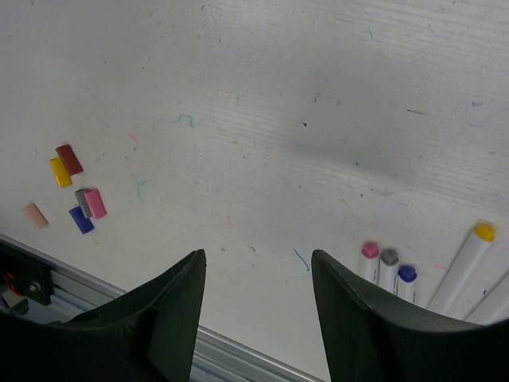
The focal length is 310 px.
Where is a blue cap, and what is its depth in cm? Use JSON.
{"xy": [83, 223], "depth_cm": 34.0}
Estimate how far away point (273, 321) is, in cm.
30.9
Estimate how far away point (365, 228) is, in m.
0.238
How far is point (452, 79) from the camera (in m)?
0.183
